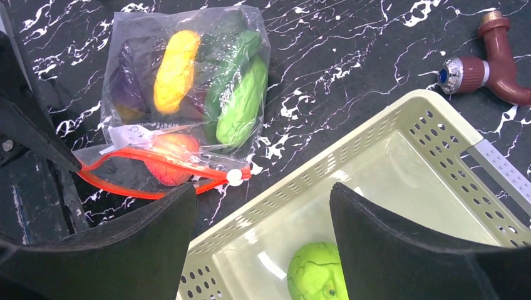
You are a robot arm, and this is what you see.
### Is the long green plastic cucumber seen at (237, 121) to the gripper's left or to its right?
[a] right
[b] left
b

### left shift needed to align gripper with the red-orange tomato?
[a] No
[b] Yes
b

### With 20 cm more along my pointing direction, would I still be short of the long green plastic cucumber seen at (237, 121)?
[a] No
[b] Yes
a

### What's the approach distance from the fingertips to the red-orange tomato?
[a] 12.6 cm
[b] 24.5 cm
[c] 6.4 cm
a

